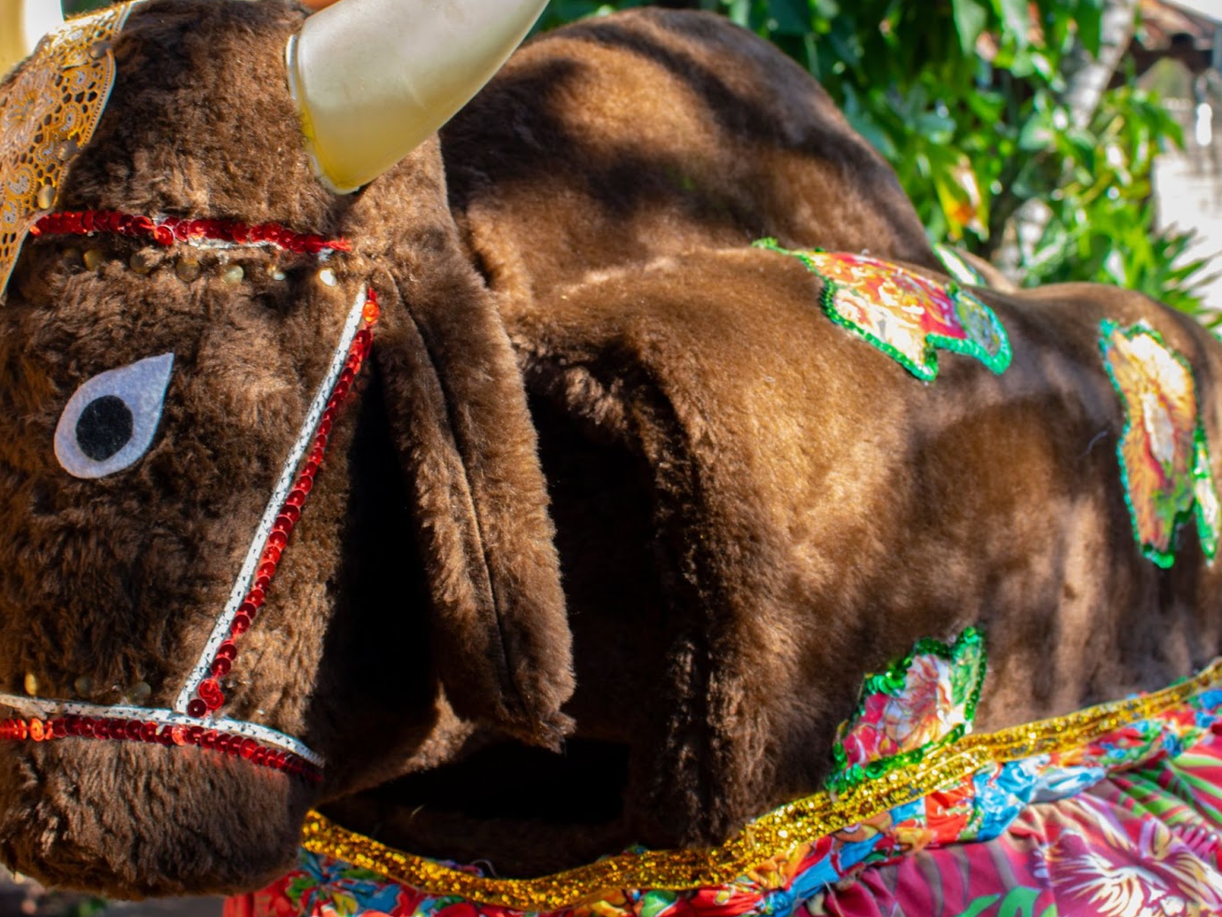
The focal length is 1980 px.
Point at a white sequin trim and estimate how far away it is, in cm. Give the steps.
Position in the image: (276, 501)
Opposite edges: (182, 709), (365, 292)
Size in pixels = √((365 - 182)² + (709 - 292)²) = 455 px
Real size ≈ 22.0 cm
Depth = focal length × real size / size in pixels = 1980 × 22.0 / 455 = 95.7 cm
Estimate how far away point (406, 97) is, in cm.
91.7
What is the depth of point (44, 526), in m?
0.941
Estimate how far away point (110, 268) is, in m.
0.944
